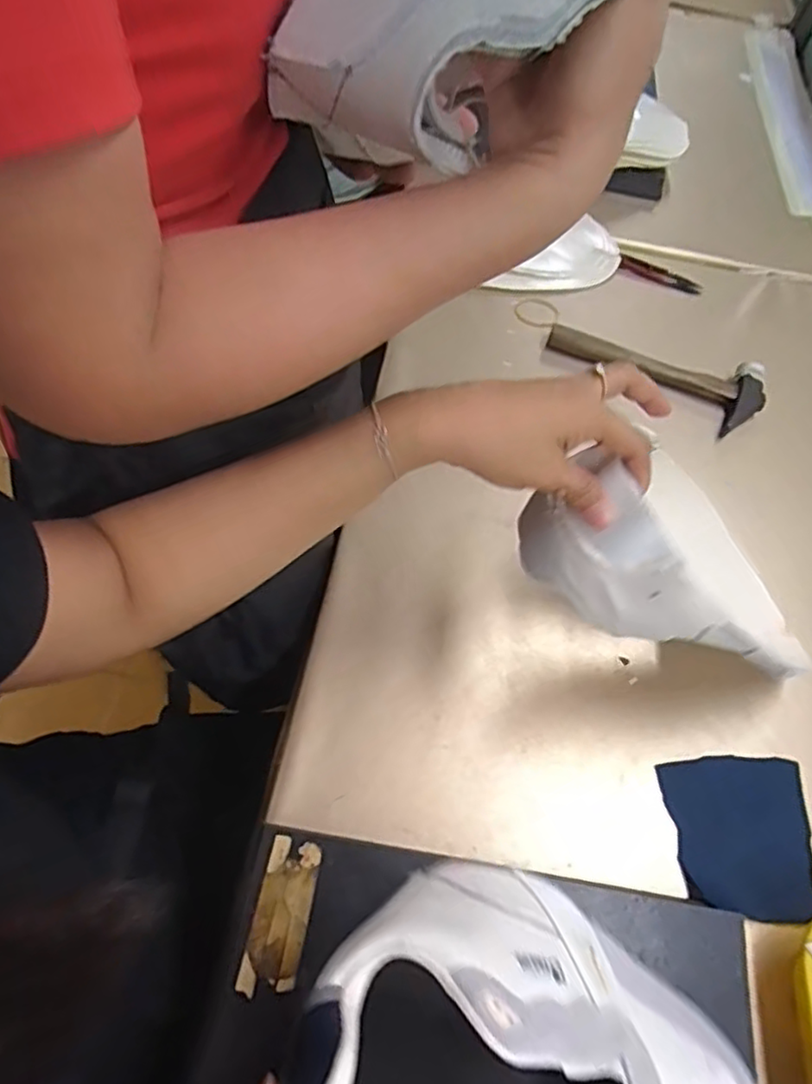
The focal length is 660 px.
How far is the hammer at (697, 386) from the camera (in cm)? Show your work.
Edges: (545, 348), (765, 395)
Actual size across the view: about 22.6 cm
Apparent size = sqrt((765 - 545)^2 + (395 - 348)^2) = 225 px
Depth = focal length * actual size / apparent size = 660 * 22.6 / 225 = 66.3 cm
